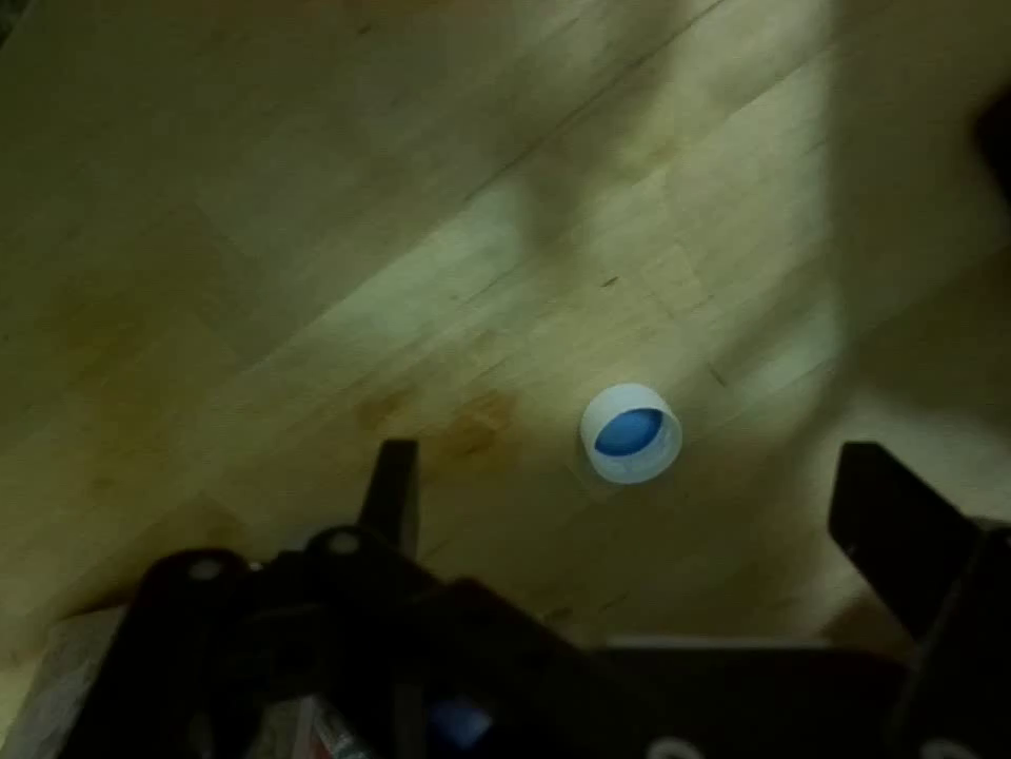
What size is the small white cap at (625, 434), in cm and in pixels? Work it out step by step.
Actual span ≈ 3.2 cm
Opposite edges: (584, 450), (675, 417)
Span in pixels = √((675 - 584)² + (450 - 417)²) = 97 px
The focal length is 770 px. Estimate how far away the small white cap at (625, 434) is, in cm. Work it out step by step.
Depth = focal length · actual span / span in pixels = 770 · 3.2 / 97 = 25.4 cm
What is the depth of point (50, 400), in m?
0.22
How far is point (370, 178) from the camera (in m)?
0.20
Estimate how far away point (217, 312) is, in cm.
21.5
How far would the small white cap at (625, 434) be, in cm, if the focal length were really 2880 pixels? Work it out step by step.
Depth = focal length · actual span / span in pixels = 2880 · 3.2 / 97 = 95.0 cm
